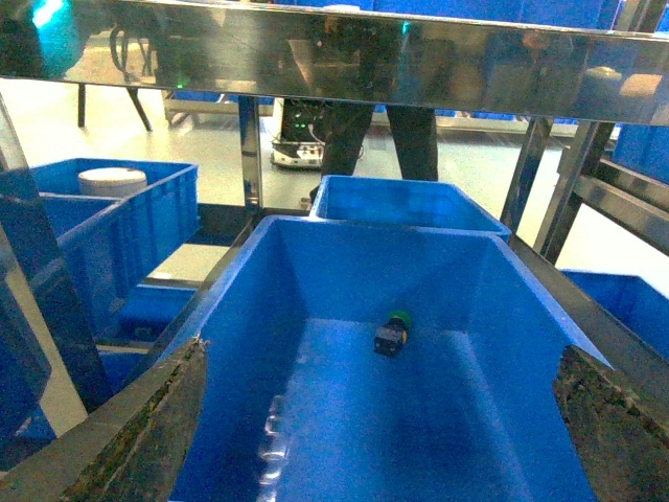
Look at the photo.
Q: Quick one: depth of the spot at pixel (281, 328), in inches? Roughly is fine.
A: 25 inches.
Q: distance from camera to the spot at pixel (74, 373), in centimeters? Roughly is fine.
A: 34 centimeters.
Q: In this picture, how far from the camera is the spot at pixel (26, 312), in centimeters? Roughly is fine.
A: 29 centimeters.
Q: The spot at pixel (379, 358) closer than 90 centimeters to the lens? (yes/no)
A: Yes.
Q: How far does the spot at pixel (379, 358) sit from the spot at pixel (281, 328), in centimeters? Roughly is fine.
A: 16 centimeters.
